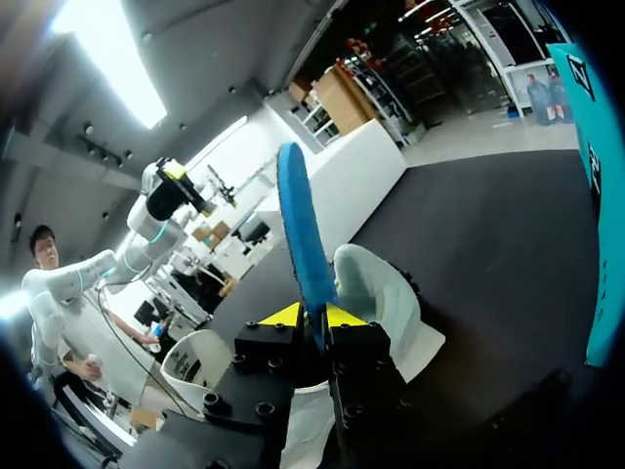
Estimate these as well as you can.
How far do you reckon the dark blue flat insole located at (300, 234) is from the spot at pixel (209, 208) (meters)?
0.299 m
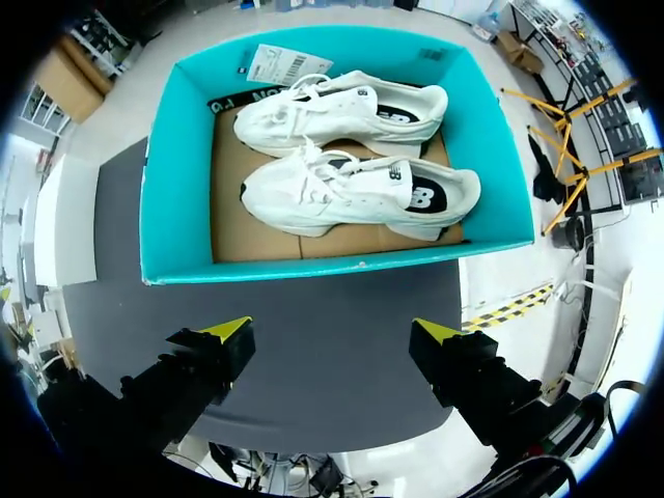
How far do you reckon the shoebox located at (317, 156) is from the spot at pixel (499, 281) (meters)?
1.417 m
